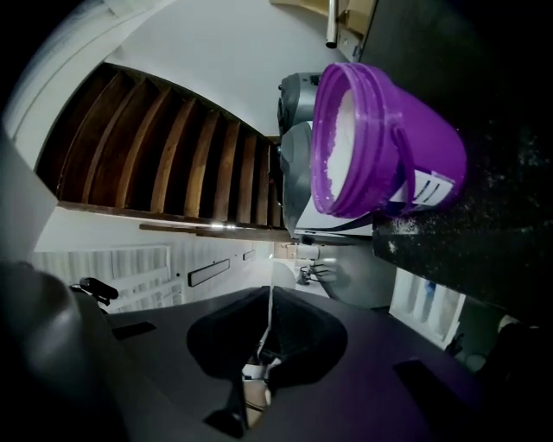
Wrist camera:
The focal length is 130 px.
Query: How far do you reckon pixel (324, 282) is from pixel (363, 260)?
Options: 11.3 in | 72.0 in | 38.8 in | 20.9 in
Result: 72.0 in
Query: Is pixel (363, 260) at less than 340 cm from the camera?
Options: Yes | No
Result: Yes
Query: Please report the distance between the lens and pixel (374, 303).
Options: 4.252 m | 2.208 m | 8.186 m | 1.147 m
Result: 1.147 m
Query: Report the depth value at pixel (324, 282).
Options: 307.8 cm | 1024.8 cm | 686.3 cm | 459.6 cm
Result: 307.8 cm
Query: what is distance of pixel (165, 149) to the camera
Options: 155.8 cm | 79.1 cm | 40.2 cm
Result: 79.1 cm
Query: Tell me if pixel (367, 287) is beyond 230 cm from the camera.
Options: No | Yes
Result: No
